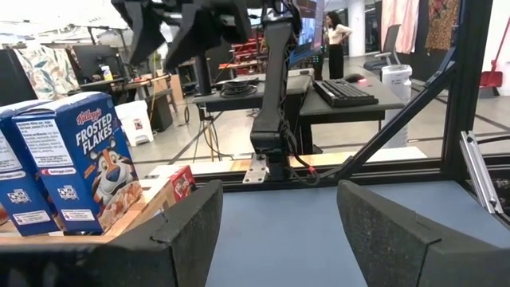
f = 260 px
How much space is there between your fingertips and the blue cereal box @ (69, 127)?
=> 21.1cm.
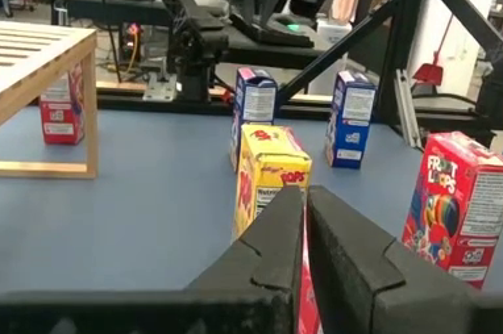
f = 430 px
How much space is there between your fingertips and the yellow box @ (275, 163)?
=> 19.4cm.
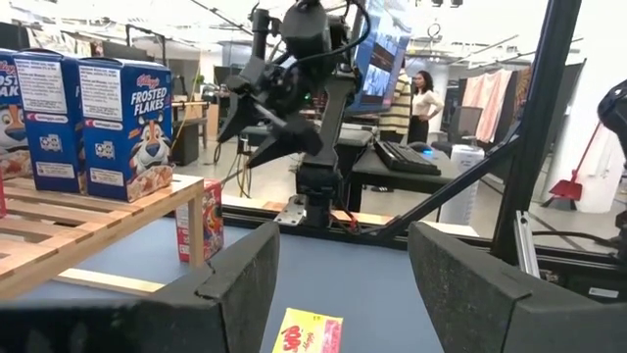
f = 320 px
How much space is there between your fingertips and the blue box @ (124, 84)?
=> 24.9cm.
